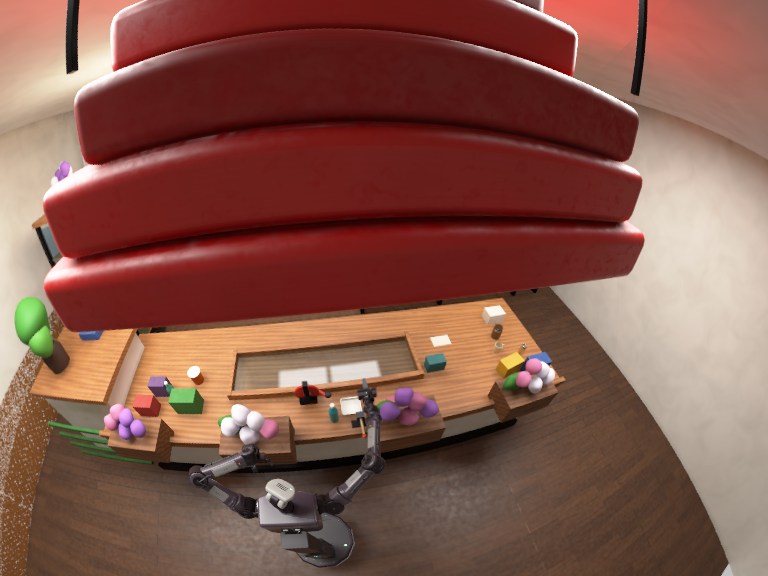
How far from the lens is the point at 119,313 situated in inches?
22.03

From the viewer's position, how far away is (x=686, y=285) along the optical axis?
7.887 feet

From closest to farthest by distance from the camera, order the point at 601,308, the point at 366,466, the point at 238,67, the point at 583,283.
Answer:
1. the point at 238,67
2. the point at 366,466
3. the point at 601,308
4. the point at 583,283

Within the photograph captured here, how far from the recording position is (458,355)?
265.7cm

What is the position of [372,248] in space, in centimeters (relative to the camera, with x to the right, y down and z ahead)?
(-2.5, -8.4, 63.5)

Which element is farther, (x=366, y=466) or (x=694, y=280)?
(x=694, y=280)

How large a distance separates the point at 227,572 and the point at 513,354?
3357 millimetres

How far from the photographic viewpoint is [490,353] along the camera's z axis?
8.801ft

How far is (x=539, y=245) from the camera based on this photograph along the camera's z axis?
0.732 metres

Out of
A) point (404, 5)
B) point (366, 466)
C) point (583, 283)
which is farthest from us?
point (583, 283)

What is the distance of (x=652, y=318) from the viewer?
2.984 m

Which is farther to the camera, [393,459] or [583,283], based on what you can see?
[583,283]

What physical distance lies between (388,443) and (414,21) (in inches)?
83.53

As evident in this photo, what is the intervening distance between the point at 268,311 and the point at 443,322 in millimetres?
2516

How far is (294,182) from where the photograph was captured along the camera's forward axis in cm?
56.1

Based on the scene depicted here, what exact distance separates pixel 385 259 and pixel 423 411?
1455 millimetres

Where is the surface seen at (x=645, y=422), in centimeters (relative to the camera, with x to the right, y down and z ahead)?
(369.8, 190.2, 277.5)

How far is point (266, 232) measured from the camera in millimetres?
620

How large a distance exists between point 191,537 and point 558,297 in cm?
648.0

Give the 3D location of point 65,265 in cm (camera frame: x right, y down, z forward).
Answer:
(-88.7, -6.3, 49.0)

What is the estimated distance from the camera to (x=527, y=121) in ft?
2.006

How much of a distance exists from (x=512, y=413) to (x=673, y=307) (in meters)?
2.973

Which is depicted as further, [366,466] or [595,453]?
[595,453]
